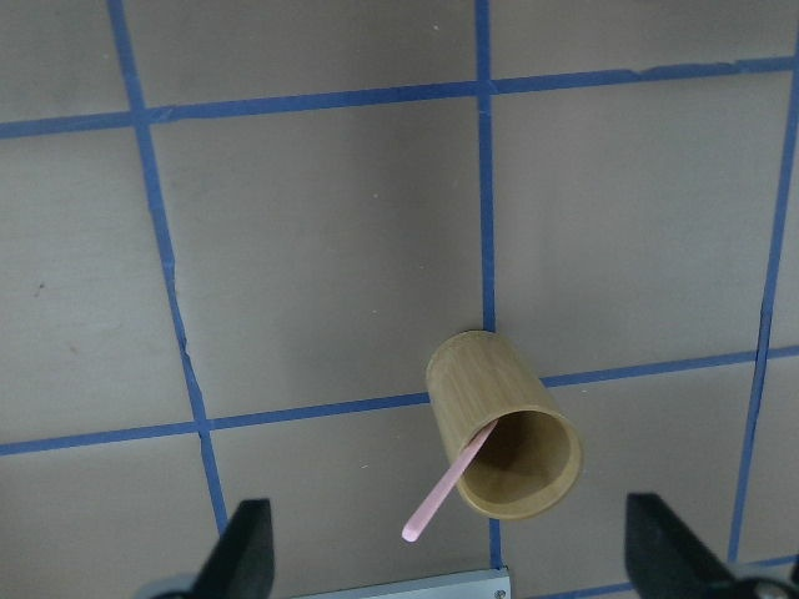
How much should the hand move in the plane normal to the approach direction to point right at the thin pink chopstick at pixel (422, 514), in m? 0.001 m left, then 0.079 m down
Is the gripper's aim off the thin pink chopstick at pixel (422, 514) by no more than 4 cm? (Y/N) N
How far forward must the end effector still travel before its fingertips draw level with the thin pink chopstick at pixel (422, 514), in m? approx. 0.162 m
